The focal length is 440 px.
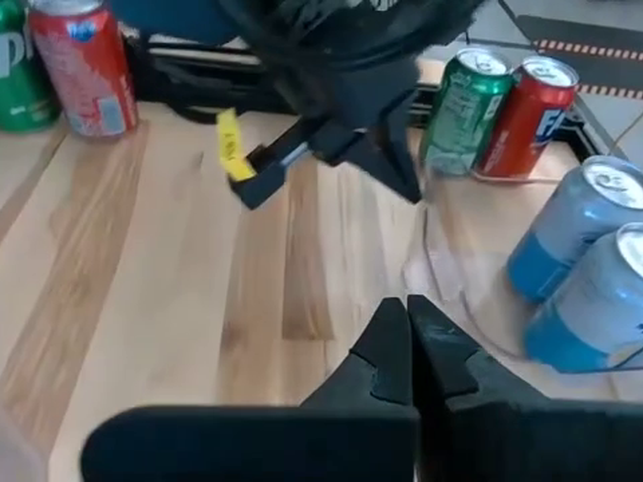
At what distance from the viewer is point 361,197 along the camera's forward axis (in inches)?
17.22

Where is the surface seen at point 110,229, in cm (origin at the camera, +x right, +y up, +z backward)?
(-17.8, 1.0, -37.9)

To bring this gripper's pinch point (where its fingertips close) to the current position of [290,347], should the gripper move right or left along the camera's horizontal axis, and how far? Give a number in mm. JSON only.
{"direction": "left", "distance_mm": 41}

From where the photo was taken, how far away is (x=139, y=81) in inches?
19.22

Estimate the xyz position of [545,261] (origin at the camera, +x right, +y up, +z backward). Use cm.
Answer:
(18.4, -1.7, -34.1)

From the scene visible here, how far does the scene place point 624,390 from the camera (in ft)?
1.06

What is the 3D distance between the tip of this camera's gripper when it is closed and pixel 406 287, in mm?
269

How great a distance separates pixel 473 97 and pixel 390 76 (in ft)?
0.64

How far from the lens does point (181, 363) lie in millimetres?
308

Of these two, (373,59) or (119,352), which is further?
(119,352)

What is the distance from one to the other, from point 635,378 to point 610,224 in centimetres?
13.8

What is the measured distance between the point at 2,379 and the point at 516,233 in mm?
438

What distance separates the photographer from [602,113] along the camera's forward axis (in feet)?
7.67

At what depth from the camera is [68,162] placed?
16.75 inches

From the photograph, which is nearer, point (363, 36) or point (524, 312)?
point (363, 36)

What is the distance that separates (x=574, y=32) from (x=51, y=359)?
3.77 metres

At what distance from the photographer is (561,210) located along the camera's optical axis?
12.53 inches

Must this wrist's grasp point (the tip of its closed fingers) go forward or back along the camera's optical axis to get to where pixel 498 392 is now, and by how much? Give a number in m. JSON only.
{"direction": "back", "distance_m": 0.048}

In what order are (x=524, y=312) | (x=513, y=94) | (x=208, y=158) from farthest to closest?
(x=208, y=158) > (x=513, y=94) > (x=524, y=312)

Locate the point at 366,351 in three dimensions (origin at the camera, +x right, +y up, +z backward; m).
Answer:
(0.008, -0.019, -0.074)

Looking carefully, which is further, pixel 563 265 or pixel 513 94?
pixel 513 94

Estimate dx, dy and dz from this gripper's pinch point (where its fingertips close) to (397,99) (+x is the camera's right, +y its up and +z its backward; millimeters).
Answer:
(27, 104, -151)

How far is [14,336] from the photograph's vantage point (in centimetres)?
31.0

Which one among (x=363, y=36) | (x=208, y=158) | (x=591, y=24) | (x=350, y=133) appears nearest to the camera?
(x=363, y=36)

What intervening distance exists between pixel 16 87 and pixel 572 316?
505 mm

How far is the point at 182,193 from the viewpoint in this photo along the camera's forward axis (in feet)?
1.36

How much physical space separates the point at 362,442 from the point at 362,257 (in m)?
0.35
